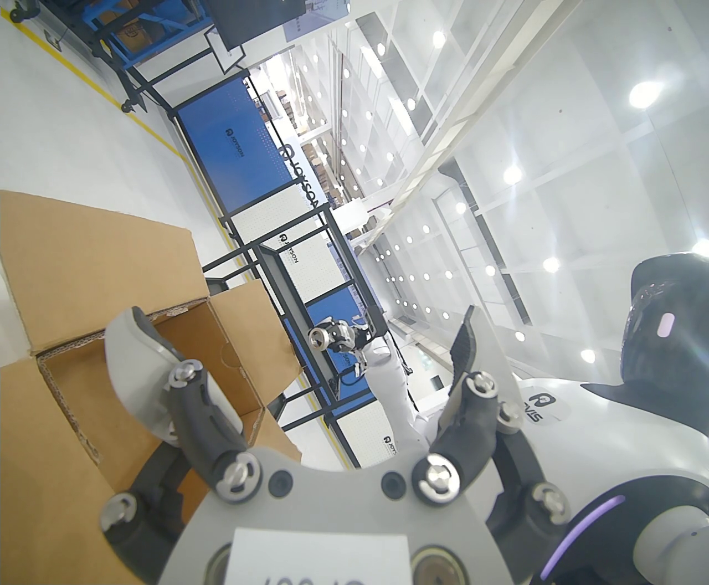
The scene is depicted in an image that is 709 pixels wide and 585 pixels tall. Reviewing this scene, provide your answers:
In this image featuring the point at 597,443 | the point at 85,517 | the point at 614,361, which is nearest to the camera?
the point at 85,517

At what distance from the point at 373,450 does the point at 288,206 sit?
3.179 metres

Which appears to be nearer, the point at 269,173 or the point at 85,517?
the point at 85,517

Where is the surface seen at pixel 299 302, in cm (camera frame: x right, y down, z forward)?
(-21.2, 3.0, 143.4)

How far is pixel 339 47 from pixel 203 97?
3.787m

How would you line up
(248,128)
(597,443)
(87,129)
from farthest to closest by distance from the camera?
(248,128)
(87,129)
(597,443)

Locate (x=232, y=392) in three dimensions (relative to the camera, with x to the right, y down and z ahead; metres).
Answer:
(-0.194, 0.174, 0.480)

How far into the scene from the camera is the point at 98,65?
189.4 centimetres

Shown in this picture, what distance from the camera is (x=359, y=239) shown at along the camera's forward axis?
7175 mm

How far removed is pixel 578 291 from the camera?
16.023ft

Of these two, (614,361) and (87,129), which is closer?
(87,129)

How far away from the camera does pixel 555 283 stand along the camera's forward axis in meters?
5.218

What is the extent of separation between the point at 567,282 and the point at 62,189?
696.1cm

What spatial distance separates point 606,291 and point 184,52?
22.944 ft

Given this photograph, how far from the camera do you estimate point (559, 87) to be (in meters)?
3.976

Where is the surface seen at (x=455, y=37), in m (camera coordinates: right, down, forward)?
(1.882, -4.211, 4.012)

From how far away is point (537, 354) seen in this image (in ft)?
19.875

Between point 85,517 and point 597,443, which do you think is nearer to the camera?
point 85,517

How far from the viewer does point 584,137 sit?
406.2 centimetres

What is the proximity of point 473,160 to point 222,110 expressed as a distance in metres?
5.187

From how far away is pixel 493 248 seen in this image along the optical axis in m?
6.034

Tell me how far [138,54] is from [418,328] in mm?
7335

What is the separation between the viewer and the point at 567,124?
414.7cm
